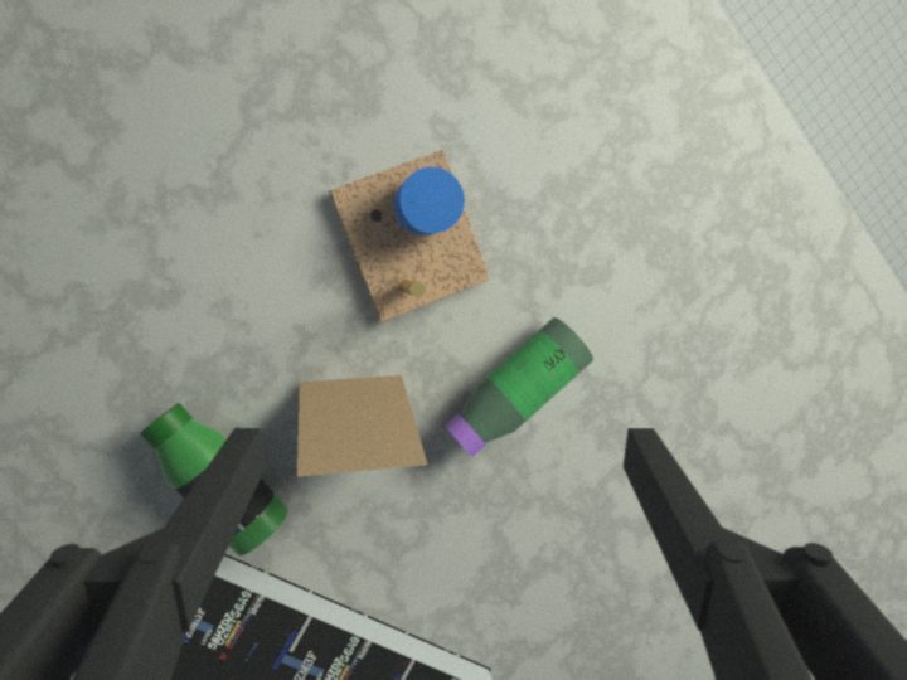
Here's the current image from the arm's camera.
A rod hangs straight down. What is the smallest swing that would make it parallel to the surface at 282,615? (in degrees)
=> 90
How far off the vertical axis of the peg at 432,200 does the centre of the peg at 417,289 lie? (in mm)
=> 57
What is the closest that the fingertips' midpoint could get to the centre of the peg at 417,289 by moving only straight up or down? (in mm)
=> 42
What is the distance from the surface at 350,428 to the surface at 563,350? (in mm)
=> 155
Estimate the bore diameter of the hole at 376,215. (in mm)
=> 9
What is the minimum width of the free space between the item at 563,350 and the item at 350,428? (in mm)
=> 27
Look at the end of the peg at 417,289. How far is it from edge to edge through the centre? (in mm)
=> 10
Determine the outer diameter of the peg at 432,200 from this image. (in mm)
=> 42
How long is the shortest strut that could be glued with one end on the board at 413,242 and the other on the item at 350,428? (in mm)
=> 40
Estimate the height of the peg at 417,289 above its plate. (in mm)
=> 55
